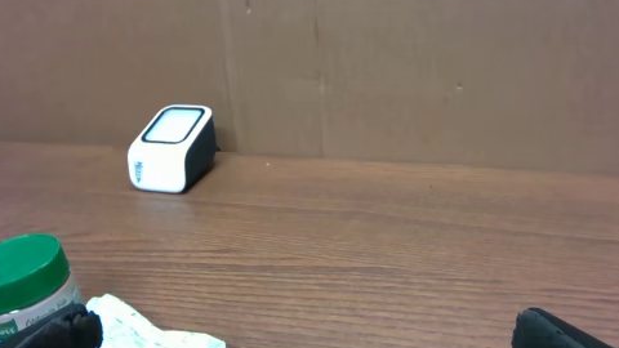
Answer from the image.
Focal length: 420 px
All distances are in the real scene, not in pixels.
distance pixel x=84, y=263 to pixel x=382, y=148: 416 mm
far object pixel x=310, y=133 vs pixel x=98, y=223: pixel x=310, y=133
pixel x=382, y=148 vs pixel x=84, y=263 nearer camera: pixel x=84, y=263
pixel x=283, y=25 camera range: 593 mm
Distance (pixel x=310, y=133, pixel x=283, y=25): 164 mm
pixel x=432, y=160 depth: 616 mm
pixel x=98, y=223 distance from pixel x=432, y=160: 458 mm
